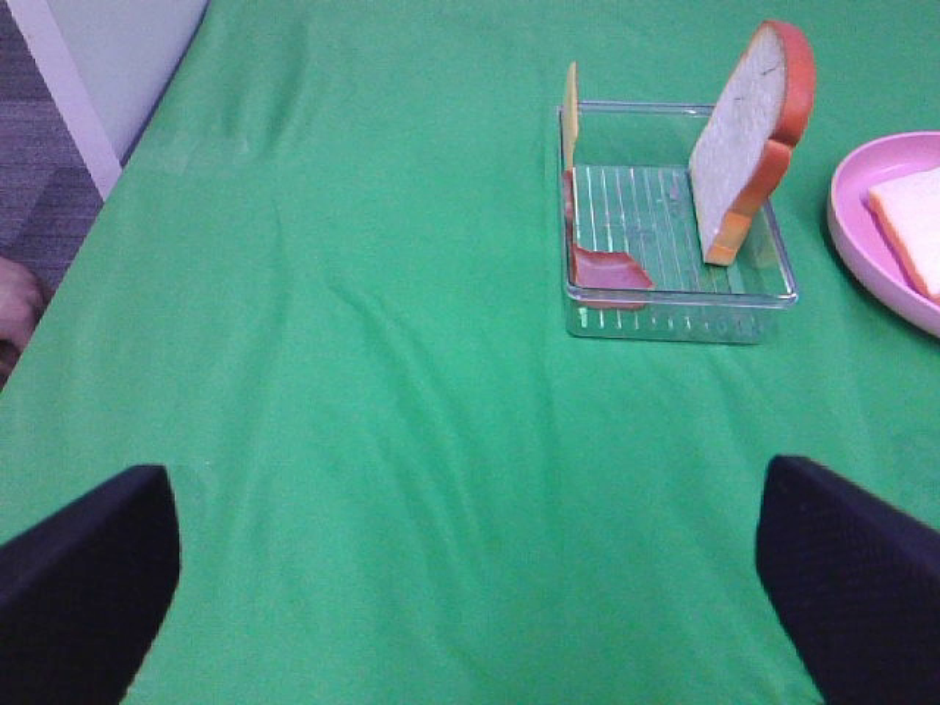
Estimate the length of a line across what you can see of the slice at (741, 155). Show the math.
Real span ≈ 13.8 cm
Edges: (700, 237), (803, 35)
Span in the image = sqrt((803 - 700)^2 + (237 - 35)^2) = 227 px
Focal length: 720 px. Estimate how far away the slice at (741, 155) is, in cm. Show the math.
Depth = focal length * real span / span in the image = 720 * 13.8 / 227 = 43.8 cm
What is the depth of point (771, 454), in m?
0.41
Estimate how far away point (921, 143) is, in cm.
54.9
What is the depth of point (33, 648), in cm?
8.3
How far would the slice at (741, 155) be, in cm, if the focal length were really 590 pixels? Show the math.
Depth = focal length * real span / span in the image = 590 * 13.8 / 227 = 35.9 cm
